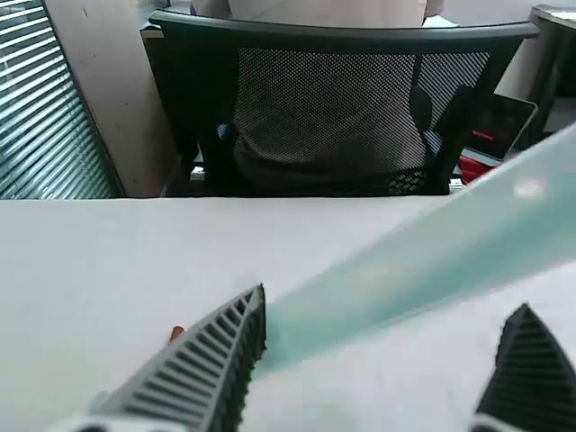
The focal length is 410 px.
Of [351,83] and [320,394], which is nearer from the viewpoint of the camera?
[320,394]

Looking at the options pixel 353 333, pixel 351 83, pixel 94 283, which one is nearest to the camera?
pixel 353 333

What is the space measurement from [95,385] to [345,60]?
45.4 cm

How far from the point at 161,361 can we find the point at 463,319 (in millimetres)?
271

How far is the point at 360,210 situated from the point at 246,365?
33.8cm

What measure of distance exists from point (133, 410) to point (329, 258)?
299 millimetres

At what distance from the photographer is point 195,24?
0.508 m

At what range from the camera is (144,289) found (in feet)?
1.185

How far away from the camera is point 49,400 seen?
11.04 inches

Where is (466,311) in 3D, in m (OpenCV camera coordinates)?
(0.136, 0.072, 0.314)

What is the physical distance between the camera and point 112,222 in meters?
0.448

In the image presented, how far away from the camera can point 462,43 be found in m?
0.505

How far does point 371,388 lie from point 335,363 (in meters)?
0.029

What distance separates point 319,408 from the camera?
261mm

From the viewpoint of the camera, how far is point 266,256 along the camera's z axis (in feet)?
1.255

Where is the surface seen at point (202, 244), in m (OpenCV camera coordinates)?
(-0.087, 0.027, 0.406)

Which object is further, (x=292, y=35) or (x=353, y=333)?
(x=292, y=35)

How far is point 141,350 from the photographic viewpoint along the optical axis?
1.013 ft

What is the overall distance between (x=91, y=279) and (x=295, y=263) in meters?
0.190

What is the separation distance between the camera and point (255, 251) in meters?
0.390

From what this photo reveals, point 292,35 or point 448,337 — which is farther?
point 292,35

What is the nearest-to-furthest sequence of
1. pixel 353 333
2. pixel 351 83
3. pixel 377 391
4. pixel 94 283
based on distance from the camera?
pixel 353 333 < pixel 377 391 < pixel 94 283 < pixel 351 83

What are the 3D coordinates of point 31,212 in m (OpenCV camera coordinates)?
(-0.303, -0.006, 0.479)
